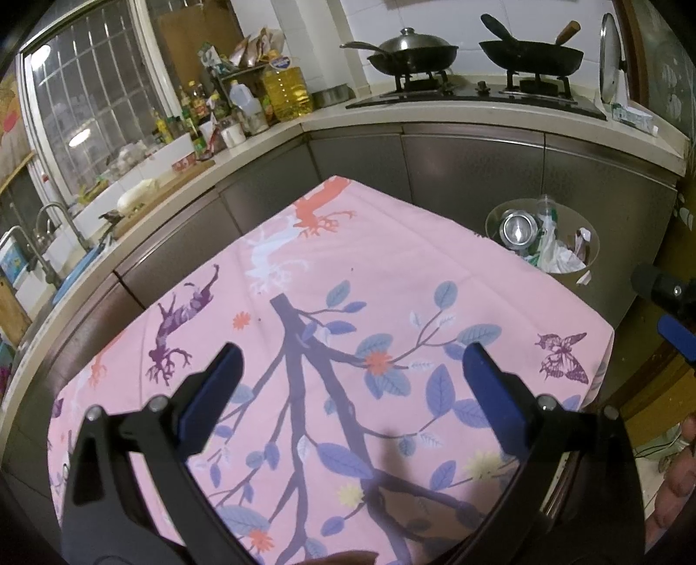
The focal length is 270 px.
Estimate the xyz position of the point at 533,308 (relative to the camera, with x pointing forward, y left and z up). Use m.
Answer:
(0.249, -0.204, -0.039)

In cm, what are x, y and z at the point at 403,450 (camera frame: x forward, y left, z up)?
(19.4, -4.6, -15.5)

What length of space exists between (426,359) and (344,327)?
10.1cm

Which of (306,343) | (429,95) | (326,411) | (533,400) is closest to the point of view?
(533,400)

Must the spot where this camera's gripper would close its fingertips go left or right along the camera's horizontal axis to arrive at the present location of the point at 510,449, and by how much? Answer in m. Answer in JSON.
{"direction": "right", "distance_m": 0.053}

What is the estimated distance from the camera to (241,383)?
277mm

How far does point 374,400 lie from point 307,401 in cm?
6.9

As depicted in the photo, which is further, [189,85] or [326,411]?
[189,85]

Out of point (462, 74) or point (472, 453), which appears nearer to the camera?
point (472, 453)

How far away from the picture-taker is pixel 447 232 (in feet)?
1.18

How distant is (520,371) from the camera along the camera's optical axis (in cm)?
21.0

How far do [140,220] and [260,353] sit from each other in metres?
0.59

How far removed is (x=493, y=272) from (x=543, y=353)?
4.68 inches

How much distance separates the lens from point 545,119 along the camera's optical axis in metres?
0.37

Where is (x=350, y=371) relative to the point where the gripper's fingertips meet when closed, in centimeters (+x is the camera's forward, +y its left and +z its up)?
(13.2, 0.1, -6.5)

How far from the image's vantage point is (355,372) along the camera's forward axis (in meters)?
0.26

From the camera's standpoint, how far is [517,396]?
7.0 centimetres

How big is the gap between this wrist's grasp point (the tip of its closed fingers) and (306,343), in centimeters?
18.2

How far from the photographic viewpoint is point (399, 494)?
16.6 cm

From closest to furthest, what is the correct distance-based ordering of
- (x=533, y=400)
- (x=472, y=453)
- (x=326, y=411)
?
(x=533, y=400)
(x=472, y=453)
(x=326, y=411)

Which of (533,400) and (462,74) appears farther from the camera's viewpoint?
(462,74)

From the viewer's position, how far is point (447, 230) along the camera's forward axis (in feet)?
1.19

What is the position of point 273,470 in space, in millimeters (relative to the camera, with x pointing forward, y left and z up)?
(200, 76, -191)

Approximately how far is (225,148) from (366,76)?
30.40 inches

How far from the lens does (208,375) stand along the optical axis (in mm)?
85

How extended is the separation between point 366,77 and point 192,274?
47.92 inches

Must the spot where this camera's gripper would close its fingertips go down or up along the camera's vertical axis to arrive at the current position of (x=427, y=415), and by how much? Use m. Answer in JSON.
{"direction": "down", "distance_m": 0.094}
